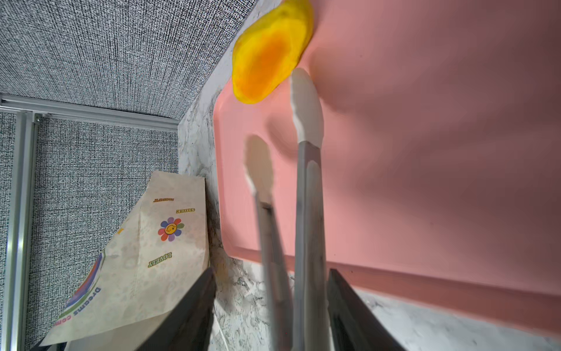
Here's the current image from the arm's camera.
What's the camera's distance to the surface at (x=420, y=240)?
12.3cm
Camera-to-surface at (x=197, y=109) range?
52.6cm
Please determine whether the surface at (x=219, y=81) is closer to the camera than the surface at (x=300, y=54). (yes/no)
no
